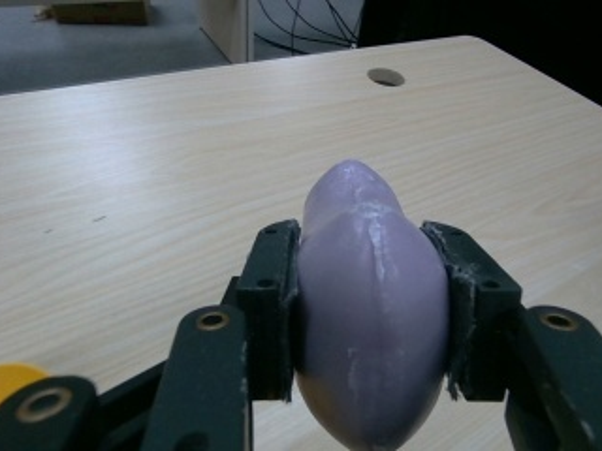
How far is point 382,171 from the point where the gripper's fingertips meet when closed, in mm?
283

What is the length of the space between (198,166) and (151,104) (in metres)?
0.114

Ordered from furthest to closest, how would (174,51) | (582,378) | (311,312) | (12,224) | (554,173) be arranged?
(174,51) > (554,173) > (12,224) > (311,312) > (582,378)

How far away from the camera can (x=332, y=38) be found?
2.237m

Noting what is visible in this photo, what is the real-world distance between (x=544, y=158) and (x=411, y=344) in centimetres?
44.9

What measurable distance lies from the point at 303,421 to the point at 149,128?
300 millimetres

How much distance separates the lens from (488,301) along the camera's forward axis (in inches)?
2.82

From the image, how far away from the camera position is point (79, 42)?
210.8 centimetres

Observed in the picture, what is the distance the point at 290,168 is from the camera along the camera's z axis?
1.224 feet

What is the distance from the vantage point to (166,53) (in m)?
2.126

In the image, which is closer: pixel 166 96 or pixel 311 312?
pixel 311 312

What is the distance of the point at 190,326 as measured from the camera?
0.228 feet

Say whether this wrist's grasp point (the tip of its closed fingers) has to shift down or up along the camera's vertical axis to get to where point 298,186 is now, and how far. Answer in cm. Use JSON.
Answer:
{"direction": "up", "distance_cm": 4.1}

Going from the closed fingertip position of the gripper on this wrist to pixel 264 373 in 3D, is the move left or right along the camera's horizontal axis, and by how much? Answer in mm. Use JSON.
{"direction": "left", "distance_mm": 24}

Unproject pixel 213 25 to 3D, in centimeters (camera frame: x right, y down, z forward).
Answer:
(-45.9, -105.9, 218.4)

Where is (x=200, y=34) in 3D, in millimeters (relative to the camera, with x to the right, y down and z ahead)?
(-561, -1073, 2327)

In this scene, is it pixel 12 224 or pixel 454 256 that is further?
pixel 12 224

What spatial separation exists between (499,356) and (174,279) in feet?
0.776

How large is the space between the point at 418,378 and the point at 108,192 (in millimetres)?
313

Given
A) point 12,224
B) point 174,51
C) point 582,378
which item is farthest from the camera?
point 174,51

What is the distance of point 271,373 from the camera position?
3.02 inches

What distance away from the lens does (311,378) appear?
78 mm

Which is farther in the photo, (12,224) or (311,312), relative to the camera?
(12,224)

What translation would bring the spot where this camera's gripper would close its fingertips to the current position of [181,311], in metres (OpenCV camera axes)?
(-0.091, 0.046, 0.148)

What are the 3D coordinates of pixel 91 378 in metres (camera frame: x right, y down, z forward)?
(-0.113, 0.083, 0.227)

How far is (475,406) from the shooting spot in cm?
23.3

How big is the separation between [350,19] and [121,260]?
2.251 meters
